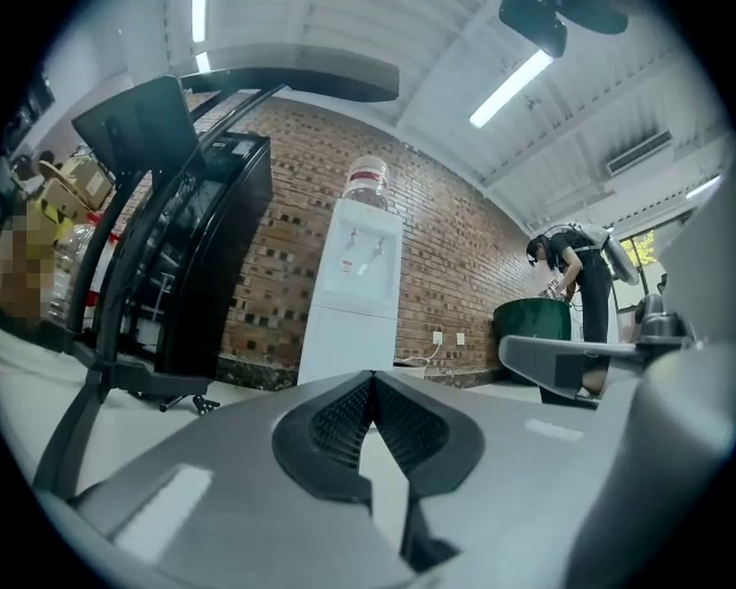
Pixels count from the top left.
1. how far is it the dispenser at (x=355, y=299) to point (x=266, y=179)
Around 76.6cm
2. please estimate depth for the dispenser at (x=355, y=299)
Around 55.6cm
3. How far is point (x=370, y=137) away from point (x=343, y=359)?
Around 194.5cm
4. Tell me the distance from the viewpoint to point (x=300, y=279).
Around 88.0cm
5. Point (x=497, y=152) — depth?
Around 168.1cm
